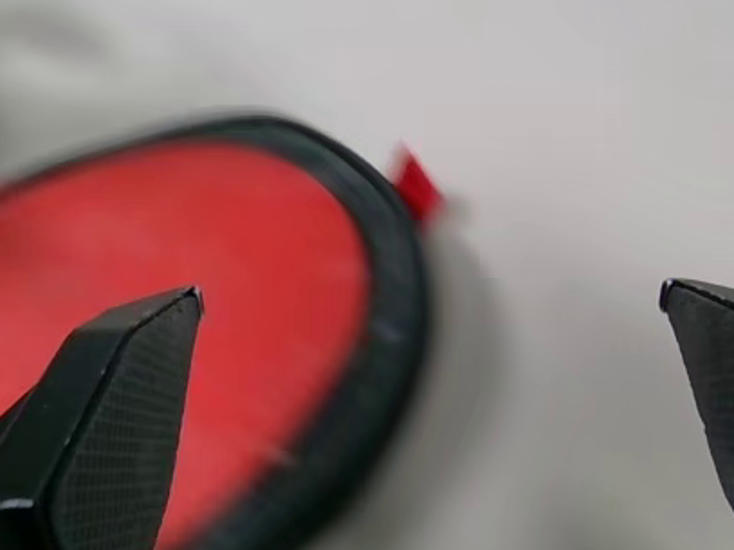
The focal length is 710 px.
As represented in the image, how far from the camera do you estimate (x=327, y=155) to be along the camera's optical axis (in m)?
0.244

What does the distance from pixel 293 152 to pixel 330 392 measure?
99mm

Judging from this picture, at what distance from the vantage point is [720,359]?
0.296ft

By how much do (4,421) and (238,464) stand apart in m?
0.112

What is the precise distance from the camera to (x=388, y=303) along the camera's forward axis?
0.200 metres

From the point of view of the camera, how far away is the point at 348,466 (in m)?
0.169

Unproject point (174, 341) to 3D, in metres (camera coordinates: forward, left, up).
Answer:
(0.092, 0.025, -0.009)

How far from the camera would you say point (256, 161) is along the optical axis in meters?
0.247

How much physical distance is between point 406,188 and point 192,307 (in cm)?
16.2

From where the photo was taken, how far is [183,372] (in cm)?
9.6

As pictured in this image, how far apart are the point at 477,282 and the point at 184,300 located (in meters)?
0.148

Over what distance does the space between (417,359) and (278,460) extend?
0.044 m

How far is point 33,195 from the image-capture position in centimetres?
25.6

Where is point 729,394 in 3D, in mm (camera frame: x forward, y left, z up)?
(87, -44, -15)

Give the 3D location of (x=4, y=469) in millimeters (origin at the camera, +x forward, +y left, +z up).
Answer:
(62, 32, -17)

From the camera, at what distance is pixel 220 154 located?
252 millimetres

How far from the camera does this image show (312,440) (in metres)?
0.175

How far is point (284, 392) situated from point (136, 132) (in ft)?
0.576
